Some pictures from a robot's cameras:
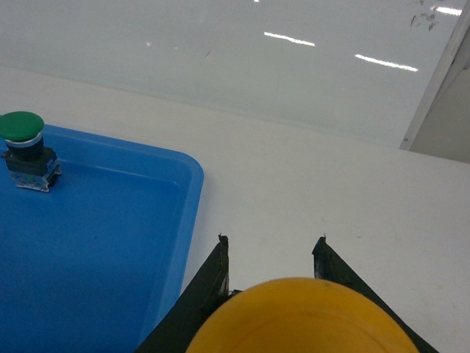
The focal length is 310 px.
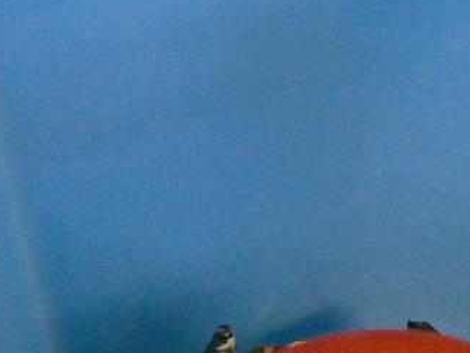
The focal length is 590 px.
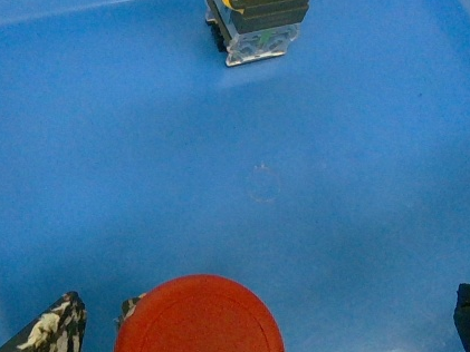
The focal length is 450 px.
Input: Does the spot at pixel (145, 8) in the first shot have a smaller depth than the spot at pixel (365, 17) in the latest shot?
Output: No.
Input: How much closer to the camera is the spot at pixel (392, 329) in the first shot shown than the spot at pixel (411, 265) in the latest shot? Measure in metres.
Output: 0.134 m.
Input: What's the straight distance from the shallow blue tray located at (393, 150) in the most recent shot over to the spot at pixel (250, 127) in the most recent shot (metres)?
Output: 0.072 m.
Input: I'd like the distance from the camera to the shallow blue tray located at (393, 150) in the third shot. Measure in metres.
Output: 0.222 m.
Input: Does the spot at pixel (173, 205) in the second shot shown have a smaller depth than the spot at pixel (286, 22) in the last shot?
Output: Yes.
